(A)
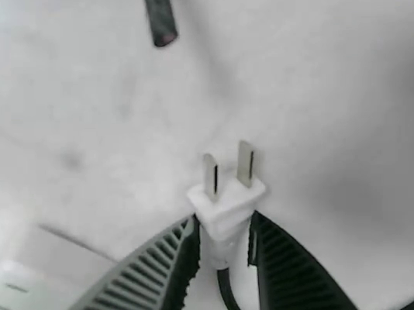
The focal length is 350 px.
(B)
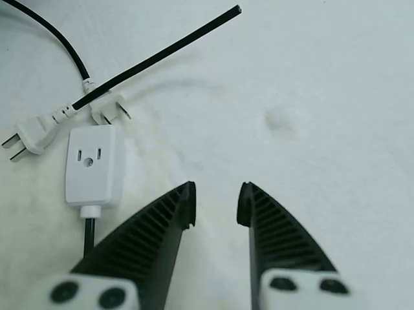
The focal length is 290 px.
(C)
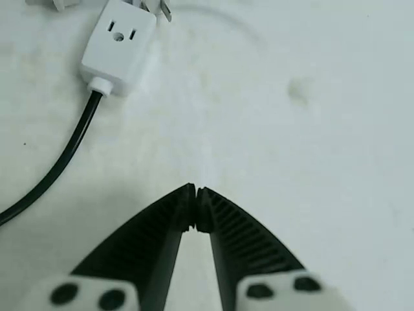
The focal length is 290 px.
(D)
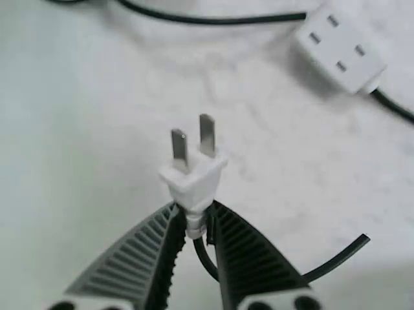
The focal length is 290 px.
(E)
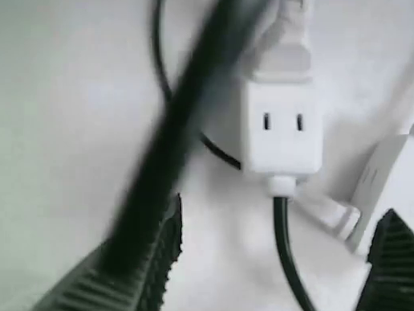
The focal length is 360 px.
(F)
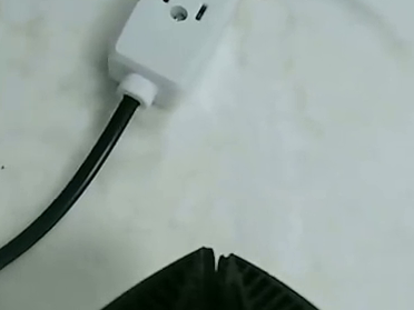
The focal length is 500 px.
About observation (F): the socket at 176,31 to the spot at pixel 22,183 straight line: 6.8cm
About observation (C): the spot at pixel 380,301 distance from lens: 17.6cm
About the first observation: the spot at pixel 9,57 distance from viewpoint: 9.7cm
